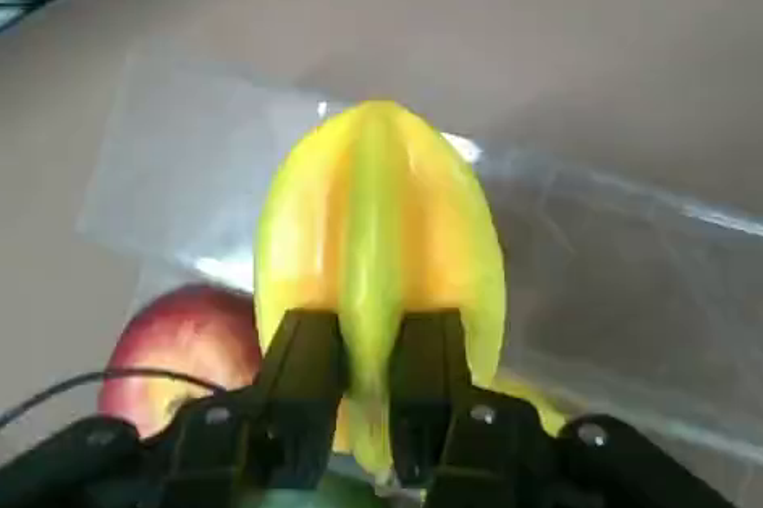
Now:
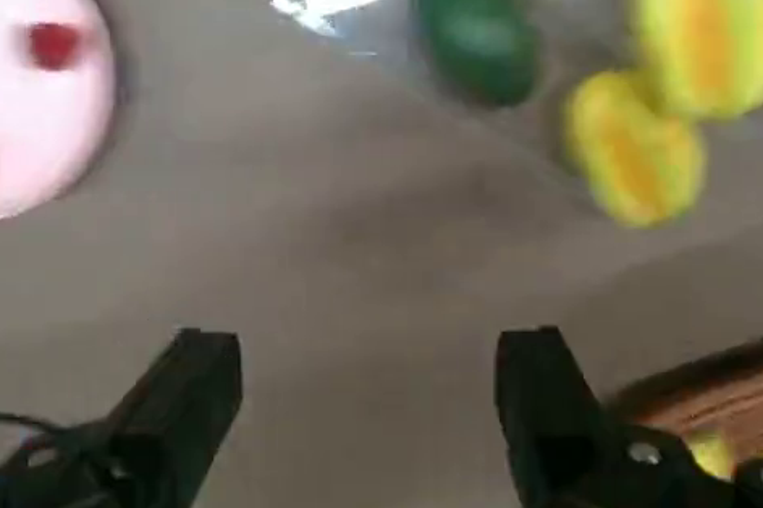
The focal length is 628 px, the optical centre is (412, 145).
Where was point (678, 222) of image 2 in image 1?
out of view
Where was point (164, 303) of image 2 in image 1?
out of view
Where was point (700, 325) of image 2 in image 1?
out of view
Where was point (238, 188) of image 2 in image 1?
out of view
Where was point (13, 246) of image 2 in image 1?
out of view
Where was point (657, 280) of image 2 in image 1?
out of view
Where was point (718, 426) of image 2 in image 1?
out of view
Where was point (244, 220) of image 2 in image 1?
out of view
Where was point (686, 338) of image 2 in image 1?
out of view
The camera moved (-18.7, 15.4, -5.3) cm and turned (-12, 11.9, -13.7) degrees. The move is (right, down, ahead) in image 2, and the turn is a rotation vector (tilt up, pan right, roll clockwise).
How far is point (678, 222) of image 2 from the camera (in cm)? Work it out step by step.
In image 1: out of view, so can't triangulate
Estimated depth ≈ 46.8 cm
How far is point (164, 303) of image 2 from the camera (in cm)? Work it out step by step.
In image 1: out of view, so can't triangulate
Estimated depth ≈ 44.4 cm
